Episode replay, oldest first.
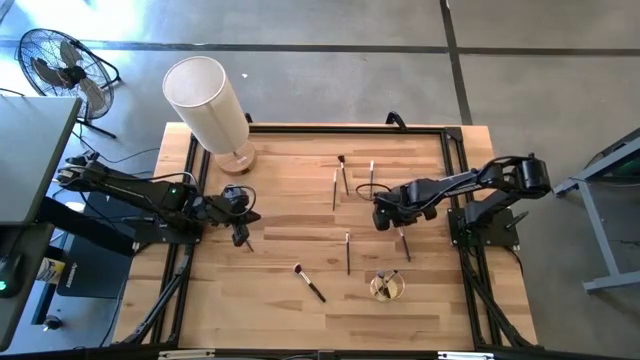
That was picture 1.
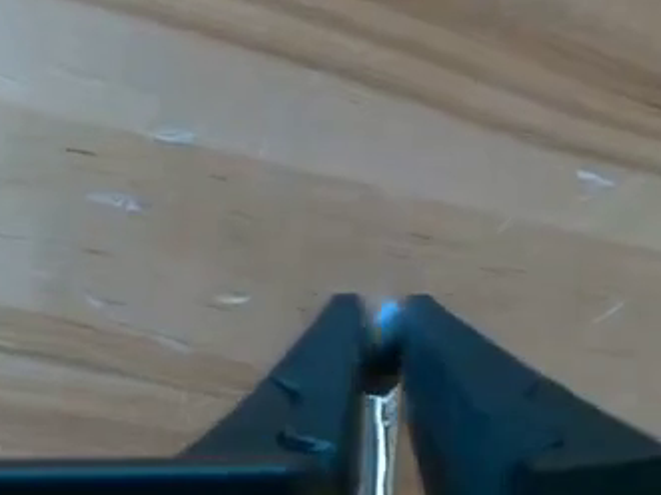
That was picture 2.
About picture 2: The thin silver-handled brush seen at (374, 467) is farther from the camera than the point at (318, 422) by 0.048 meters.
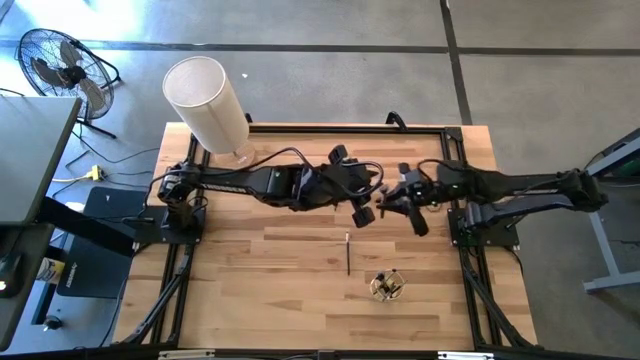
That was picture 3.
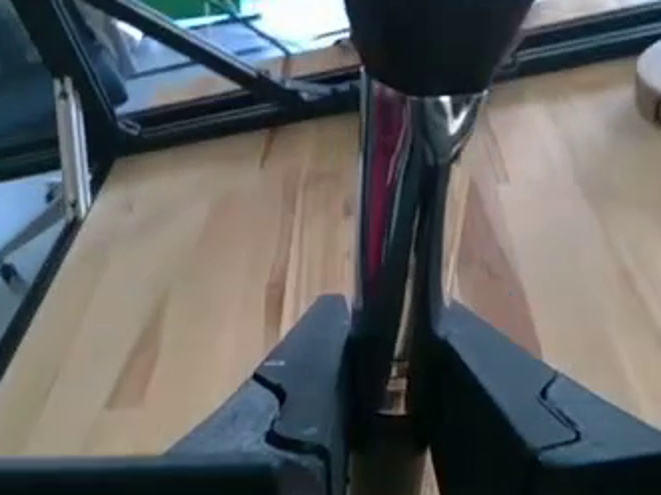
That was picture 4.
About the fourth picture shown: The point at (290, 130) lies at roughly 0.698 meters from the camera.
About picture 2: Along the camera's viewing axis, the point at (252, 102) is 0.088 meters out.
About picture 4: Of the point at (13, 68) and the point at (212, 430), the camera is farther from the point at (13, 68).
